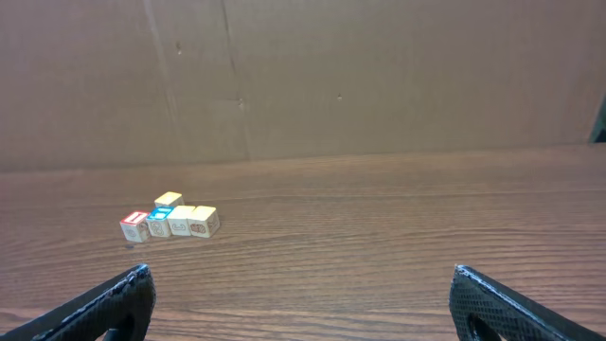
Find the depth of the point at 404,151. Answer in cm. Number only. 61.4
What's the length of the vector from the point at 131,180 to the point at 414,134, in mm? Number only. 567
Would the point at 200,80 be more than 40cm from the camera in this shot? Yes.
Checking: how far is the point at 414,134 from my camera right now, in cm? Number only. 59.6
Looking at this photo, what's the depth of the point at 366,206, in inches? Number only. 17.8
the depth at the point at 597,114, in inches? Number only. 21.6
